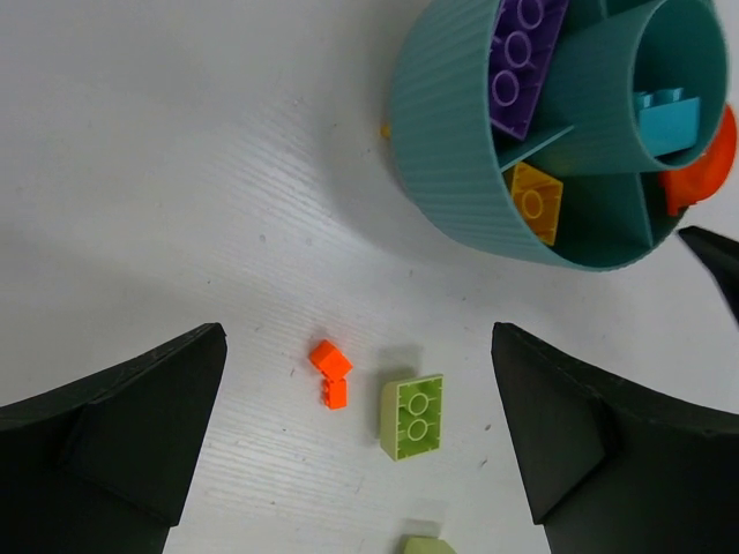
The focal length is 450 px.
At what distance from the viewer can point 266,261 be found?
22.9cm

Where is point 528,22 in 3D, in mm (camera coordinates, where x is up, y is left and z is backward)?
(107, -64, -184)

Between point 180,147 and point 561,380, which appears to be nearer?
point 561,380

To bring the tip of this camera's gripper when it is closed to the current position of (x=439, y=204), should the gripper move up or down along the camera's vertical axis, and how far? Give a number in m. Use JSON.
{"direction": "up", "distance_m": 0.054}

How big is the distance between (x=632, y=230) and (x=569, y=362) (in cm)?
15.2

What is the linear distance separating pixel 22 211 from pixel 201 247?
7.0cm

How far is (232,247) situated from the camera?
8.68 inches

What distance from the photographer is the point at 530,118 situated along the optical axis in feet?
0.62

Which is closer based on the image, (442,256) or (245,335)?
(245,335)

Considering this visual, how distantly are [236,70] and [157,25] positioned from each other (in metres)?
0.04

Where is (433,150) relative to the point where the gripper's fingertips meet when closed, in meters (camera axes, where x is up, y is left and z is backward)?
(0.075, -0.033, -0.051)

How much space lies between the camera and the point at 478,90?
16.5 cm

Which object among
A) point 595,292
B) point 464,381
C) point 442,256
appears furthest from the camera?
point 595,292

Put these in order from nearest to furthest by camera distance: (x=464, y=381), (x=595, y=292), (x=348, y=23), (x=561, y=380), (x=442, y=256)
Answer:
(x=561, y=380)
(x=348, y=23)
(x=442, y=256)
(x=464, y=381)
(x=595, y=292)

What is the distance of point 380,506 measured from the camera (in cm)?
28.6

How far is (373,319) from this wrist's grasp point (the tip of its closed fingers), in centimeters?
11.3

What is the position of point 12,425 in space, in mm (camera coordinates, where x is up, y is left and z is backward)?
(-22, 56, -69)

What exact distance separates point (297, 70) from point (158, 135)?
73mm

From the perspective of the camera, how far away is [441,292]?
282 mm

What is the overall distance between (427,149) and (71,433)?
17.4 cm

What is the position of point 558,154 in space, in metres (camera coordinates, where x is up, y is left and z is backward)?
(0.058, -0.083, -0.202)

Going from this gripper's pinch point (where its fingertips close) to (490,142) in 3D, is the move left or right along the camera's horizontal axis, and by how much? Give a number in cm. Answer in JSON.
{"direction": "right", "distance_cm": 5.0}

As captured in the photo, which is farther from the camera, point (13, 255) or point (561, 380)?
point (13, 255)

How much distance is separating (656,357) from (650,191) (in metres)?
0.24

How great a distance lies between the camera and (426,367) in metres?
0.29

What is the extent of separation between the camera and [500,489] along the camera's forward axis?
1.097 ft

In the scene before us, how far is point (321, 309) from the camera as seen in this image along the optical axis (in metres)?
0.25
